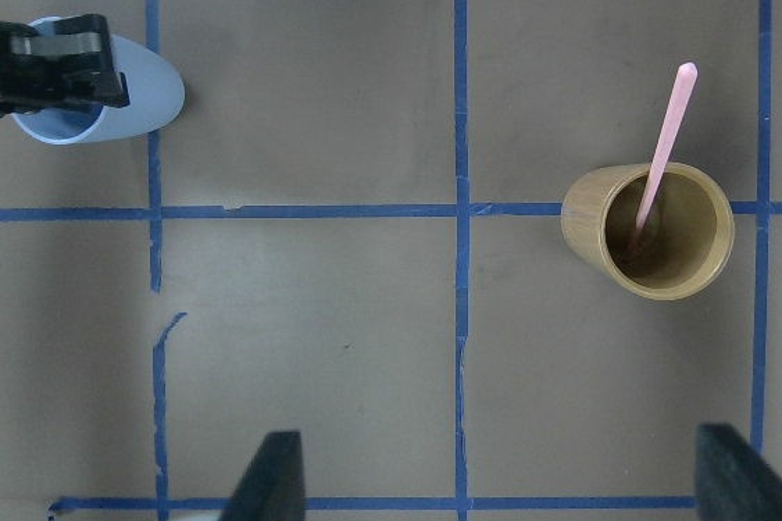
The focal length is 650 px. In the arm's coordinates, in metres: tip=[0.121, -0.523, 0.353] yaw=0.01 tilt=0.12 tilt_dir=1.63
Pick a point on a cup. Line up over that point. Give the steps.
Cup: pixel (684, 250)
Going straight down, the gripper lands at: (467, 285)
Gap right in the picture ≈ 0.146 m
Gap up in the picture ≈ 0.029 m
Picture right, in the arm's axes = (cos(yaw), sin(yaw)) = (cos(0.01), sin(0.01)) = (1.000, 0.010)
Picture up, in the arm's axes = (-sin(yaw), cos(yaw)) = (-0.010, 1.000)
Move = gap right * picture right + gap up * picture up = 0.146 * (1.000, 0.010) + 0.029 * (-0.010, 1.000) = (0.146, 0.030) m
Goal = tip + move = (0.121, -0.523) + (0.146, 0.030) = (0.267, -0.493) m
Distance to move = sqrt(0.146^2 + 0.030^2) = 0.149 m
Lined up already (within 0.02 m)? 0.149 >= 0.02, so no
